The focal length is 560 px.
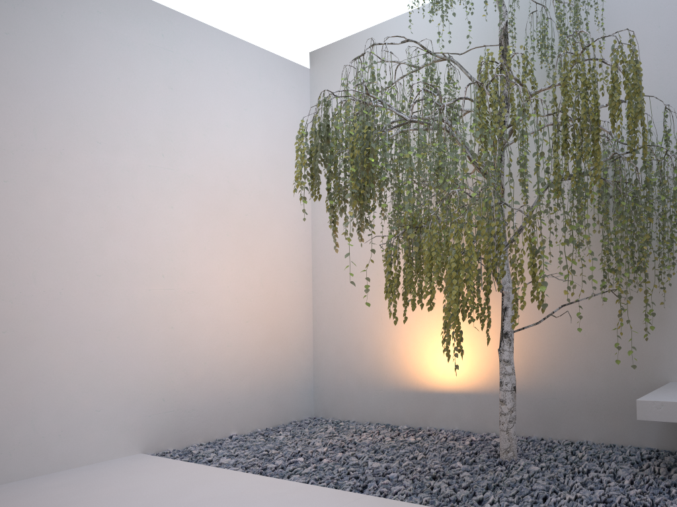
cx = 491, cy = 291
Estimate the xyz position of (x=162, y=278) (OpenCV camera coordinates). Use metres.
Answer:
(-2.37, -0.09, 3.97)

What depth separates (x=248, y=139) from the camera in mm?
4599

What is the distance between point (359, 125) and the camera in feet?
8.74

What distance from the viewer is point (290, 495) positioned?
274 cm

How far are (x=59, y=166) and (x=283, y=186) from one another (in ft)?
5.45

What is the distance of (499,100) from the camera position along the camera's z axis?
2.67 metres

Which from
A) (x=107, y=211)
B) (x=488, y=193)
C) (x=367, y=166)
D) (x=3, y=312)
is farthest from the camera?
(x=107, y=211)

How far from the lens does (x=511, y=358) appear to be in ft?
11.1

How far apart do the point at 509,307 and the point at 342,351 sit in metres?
2.10

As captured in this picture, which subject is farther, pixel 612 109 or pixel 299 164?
pixel 299 164

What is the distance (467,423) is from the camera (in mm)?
4179

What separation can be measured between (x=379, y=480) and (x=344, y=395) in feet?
6.34

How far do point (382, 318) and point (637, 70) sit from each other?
2951 mm

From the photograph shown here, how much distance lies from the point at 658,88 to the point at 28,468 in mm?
4389

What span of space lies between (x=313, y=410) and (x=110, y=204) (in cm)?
234

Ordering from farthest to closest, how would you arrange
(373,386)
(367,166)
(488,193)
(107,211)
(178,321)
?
(373,386)
(178,321)
(107,211)
(367,166)
(488,193)

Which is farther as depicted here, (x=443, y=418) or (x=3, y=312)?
(x=443, y=418)

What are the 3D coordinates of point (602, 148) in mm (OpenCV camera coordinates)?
(691, -938, 3661)

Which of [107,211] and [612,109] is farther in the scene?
[107,211]

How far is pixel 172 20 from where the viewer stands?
4100 mm

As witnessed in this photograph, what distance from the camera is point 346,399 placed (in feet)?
15.9

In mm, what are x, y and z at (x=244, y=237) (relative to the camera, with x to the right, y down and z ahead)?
(-2052, -433, 4530)

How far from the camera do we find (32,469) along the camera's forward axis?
3.29 m
